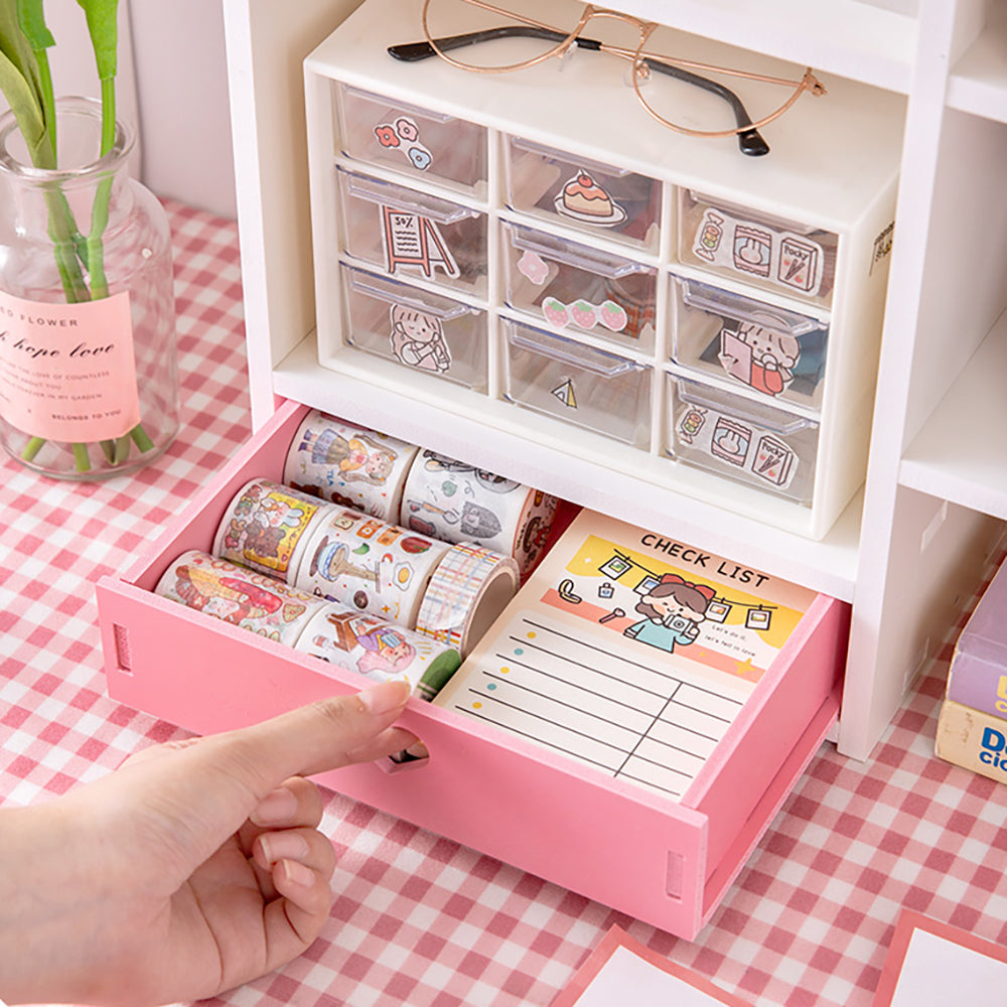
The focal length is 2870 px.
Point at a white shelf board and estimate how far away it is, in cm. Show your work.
Location: (579, 474)
Endpoints: (277, 370), (853, 571)
Size in the image = √((853 - 277)² + (571 - 370)²) = 610 px
Real size ≈ 19.0 cm
Distance from the camera = focal length · real size / size in the image = 2870 · 19.0 / 610 = 89.4 cm
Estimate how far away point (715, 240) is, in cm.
82.3
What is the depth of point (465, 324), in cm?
90.7
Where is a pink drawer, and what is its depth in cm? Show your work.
Location: (485, 760)
Endpoints: (103, 619), (767, 821)
Size in the image = √((767 - 103)² + (821 - 619)²) = 694 px
Real size ≈ 20.5 cm
Distance from the camera = focal length · real size / size in the image = 2870 · 20.5 / 694 = 84.8 cm
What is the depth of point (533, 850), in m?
0.844
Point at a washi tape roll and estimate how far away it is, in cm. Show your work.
Location: (239, 596)
Endpoints: (164, 572), (309, 620)
Size in the image = √((309 - 164)² + (620 - 572)²) = 153 px
Real size ≈ 4.7 cm
Distance from the camera = focal length · real size / size in the image = 2870 · 4.7 / 153 = 88.2 cm
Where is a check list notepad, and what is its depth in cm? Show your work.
Location: (627, 653)
Endpoints: (434, 701), (806, 610)
Size in the image = √((806 - 434)² + (701 - 610)²) = 383 px
Real size ≈ 11.7 cm
Distance from the camera = focal length · real size / size in the image = 2870 · 11.7 / 383 = 87.7 cm
